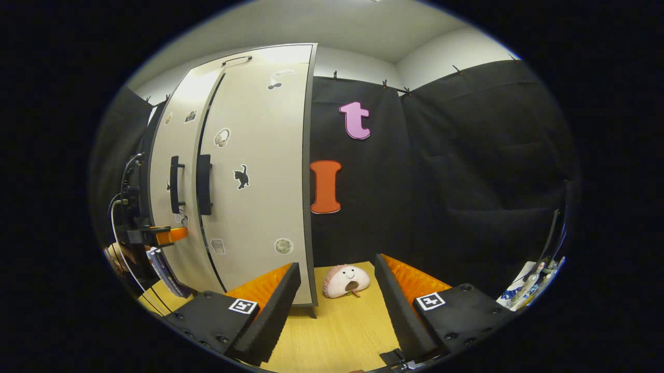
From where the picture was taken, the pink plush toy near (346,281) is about 26 inches away.
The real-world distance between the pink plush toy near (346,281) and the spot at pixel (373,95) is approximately 53 inches.
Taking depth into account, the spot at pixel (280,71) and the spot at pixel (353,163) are 28 inches apart.
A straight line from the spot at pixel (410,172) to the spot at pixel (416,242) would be 22 inches long.
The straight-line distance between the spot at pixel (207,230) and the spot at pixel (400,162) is 43 inches.
